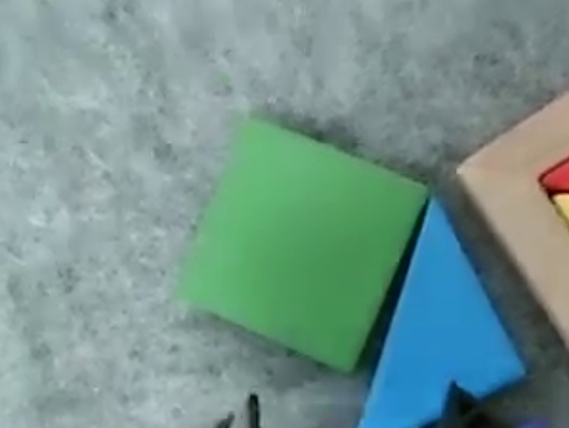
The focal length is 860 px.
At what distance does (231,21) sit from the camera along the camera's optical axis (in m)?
0.171

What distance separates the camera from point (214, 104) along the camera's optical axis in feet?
0.557

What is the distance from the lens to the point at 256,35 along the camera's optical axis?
6.69 inches

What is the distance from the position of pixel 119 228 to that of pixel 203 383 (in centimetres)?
3.4

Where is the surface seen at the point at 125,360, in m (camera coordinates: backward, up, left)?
(-0.166, -0.028, 0.030)

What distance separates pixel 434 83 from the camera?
16.2cm

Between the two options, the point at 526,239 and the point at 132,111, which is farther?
the point at 132,111

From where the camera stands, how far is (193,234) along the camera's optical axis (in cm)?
16.7

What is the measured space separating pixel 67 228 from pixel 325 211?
0.174ft

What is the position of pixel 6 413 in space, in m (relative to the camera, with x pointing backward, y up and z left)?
(-0.170, -0.039, 0.054)

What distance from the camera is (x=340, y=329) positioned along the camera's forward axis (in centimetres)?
15.0

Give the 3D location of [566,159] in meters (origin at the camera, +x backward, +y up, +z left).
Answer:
(-0.147, 0.010, -0.049)

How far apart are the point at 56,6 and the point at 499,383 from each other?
11.2 cm

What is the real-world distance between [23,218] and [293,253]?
5.7 centimetres

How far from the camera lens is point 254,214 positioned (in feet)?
0.509

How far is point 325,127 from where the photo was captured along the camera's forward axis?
0.165 metres

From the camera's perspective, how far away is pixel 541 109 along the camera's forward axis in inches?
5.87

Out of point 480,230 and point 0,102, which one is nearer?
point 480,230

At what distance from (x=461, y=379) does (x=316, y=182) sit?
0.141ft

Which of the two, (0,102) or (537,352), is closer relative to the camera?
(537,352)

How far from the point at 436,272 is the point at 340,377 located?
27 mm
